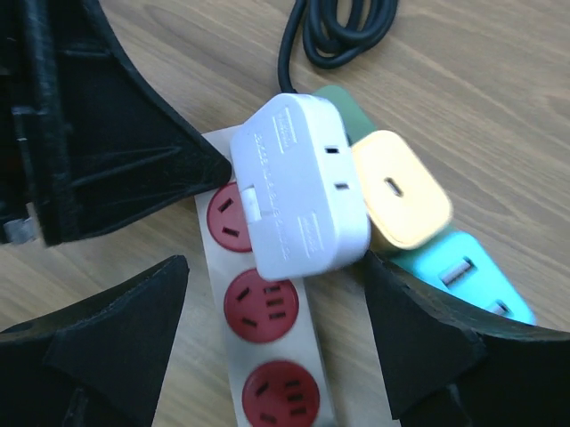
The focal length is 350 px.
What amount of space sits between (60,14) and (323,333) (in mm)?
173

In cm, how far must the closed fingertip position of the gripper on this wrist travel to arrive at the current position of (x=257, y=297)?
2.4

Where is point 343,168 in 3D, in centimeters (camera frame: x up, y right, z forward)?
(1.6, 1.9, 11.7)

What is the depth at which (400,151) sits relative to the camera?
0.404 feet

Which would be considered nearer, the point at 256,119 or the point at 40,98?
the point at 40,98

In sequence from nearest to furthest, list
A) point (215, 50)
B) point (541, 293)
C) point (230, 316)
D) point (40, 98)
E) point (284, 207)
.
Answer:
1. point (40, 98)
2. point (284, 207)
3. point (230, 316)
4. point (541, 293)
5. point (215, 50)

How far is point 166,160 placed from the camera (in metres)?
0.137

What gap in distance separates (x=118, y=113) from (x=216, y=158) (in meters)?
0.050

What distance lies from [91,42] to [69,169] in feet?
0.121

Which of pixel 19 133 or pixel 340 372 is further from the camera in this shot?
pixel 340 372

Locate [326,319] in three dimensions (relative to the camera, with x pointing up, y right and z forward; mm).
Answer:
(-57, 22, 192)

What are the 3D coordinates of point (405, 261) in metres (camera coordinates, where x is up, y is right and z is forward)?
(-0.016, 0.042, 0.124)

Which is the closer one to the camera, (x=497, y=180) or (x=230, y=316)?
(x=230, y=316)

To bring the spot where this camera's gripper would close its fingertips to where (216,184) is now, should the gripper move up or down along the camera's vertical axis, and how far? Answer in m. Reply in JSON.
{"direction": "up", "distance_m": 0.034}

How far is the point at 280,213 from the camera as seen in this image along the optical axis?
12.6 cm

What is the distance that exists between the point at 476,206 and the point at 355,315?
0.091 meters

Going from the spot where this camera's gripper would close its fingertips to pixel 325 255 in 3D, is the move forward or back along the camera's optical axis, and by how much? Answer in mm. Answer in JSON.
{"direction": "back", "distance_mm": 36}

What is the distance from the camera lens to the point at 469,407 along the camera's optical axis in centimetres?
6.6

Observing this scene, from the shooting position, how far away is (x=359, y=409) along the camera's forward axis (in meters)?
0.186

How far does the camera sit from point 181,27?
0.218 metres

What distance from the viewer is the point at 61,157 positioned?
9.8 centimetres

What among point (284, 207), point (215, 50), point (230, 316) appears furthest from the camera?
point (215, 50)

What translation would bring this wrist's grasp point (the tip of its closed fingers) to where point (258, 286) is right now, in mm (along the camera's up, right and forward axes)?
(-14, -8, 14)

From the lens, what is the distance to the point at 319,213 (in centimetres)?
11.3

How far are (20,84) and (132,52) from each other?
0.487 feet

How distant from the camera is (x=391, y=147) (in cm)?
12.3

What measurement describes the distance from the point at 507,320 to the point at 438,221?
4.6 cm
